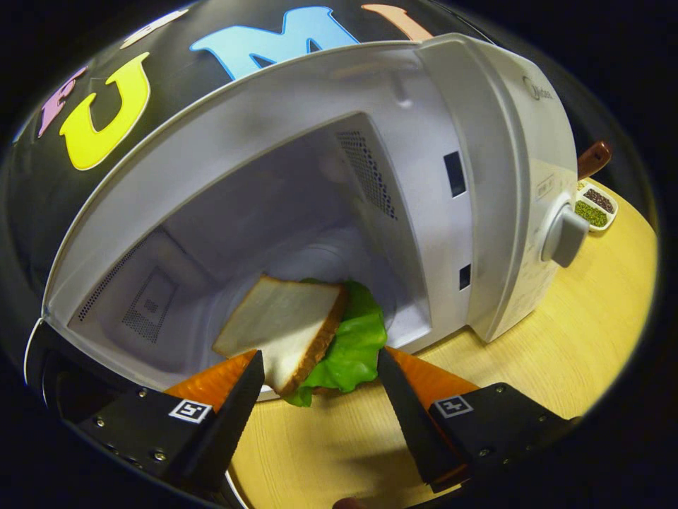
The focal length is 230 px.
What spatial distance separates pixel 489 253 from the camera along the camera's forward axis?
0.11 m

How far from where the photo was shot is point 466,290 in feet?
0.45

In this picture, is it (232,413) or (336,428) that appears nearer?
(232,413)

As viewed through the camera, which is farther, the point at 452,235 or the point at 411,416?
the point at 452,235

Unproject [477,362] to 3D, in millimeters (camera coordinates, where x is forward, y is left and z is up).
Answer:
(159, -130, -110)

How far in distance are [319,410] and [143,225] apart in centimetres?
22.2

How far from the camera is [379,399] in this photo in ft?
0.53

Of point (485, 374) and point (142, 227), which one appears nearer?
point (142, 227)

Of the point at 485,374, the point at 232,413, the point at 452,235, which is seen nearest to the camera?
the point at 232,413

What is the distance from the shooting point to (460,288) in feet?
0.44

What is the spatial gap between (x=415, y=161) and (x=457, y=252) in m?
0.06

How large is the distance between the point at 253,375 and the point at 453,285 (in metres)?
0.14

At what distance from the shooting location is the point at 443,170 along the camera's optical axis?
0.288 feet

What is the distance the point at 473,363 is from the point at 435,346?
1.81 inches

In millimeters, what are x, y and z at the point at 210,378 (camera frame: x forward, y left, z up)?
(88, 66, -74)

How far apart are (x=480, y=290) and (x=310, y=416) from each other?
0.20m

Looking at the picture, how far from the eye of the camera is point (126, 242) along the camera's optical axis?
3.02 inches

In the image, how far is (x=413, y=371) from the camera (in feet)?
0.34

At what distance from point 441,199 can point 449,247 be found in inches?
1.27

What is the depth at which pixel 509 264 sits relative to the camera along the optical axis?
0.10 m

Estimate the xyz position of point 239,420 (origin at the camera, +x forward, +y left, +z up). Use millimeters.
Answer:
(71, 44, -88)

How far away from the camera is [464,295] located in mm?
141

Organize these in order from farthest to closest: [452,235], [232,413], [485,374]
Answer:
[485,374], [452,235], [232,413]
